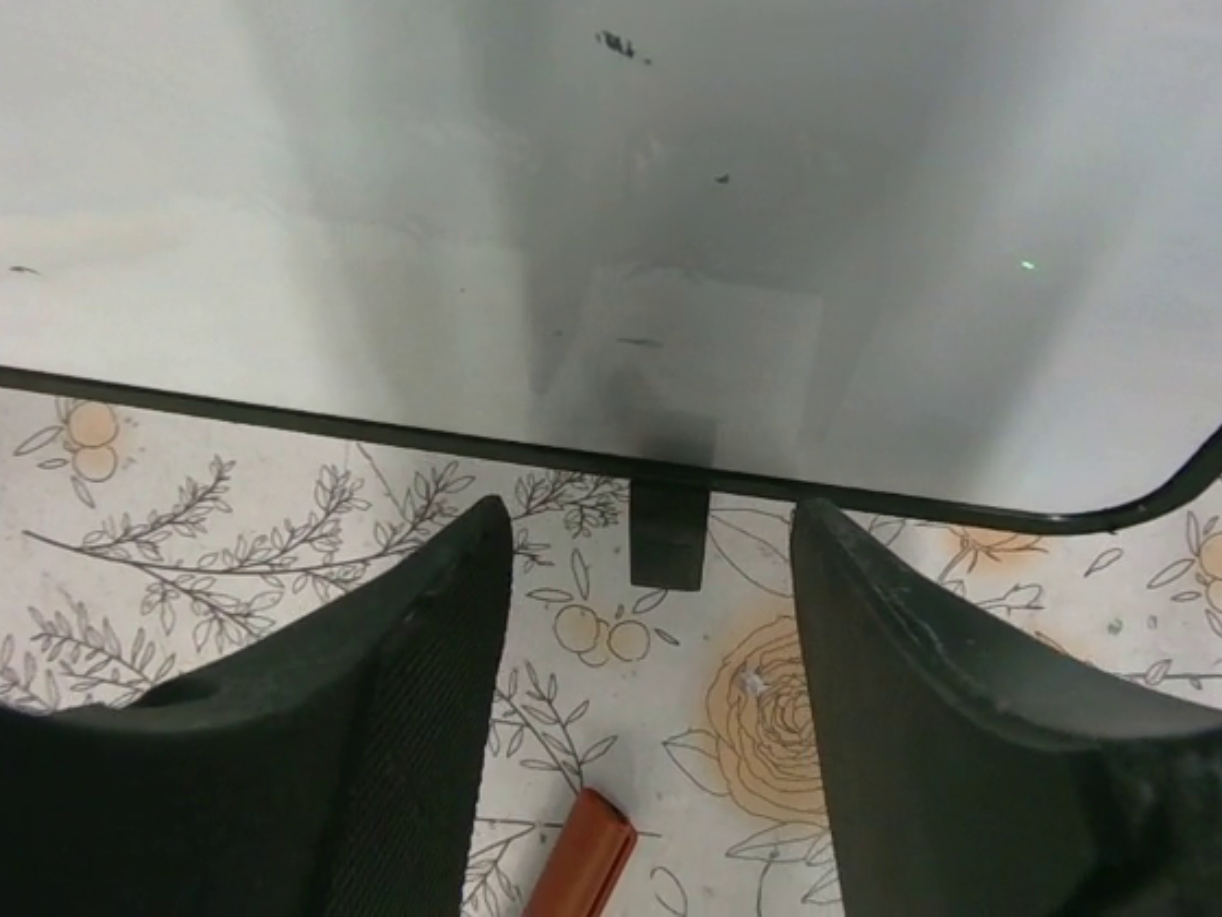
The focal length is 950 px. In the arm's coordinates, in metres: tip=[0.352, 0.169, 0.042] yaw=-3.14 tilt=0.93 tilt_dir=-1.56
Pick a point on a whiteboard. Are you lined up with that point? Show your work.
Whiteboard: pixel (865, 180)
Going straight down, the gripper lands at: (655, 515)
Gap right in the image: about 0.024 m
Gap up in the image: about 0.039 m
Image right, in the arm's axes = (cos(yaw), sin(yaw)) = (cos(-3.14), sin(-3.14)) = (-1.000, -0.002)
Image up, in the arm's axes = (-sin(yaw), cos(yaw)) = (0.002, -1.000)
Move = gap right * image right + gap up * image up = 0.024 * (-1.000, -0.002) + 0.039 * (0.002, -1.000) = (-0.024, -0.039) m
Target = tip + move = (0.352, 0.169) + (-0.024, -0.039) = (0.328, 0.130) m
Distance to move = sqrt((-0.024)^2 + (-0.039)^2) = 0.046 m
Lined up (within 0.02 m)? 0.046 >= 0.02, so no
